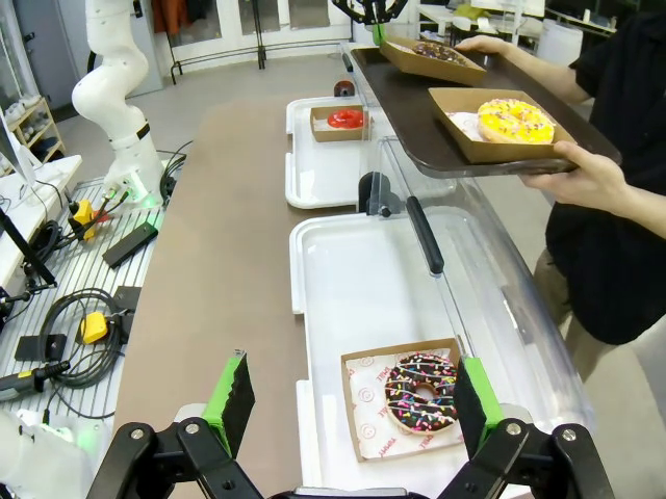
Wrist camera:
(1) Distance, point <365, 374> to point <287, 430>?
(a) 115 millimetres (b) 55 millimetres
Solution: a
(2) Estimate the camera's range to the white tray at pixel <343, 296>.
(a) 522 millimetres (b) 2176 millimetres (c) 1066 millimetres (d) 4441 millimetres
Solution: a
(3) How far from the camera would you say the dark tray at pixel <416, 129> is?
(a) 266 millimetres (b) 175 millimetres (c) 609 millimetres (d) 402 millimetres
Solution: d
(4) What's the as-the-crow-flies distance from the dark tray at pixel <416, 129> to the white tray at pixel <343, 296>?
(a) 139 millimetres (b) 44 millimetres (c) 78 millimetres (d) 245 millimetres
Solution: d
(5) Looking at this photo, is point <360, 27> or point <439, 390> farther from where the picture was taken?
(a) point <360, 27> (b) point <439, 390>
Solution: a
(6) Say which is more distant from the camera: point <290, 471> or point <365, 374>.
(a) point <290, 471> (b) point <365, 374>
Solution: b
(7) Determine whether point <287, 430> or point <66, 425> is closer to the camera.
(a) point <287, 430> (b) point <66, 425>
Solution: a
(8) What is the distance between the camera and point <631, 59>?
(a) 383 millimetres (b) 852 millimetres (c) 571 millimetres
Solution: a
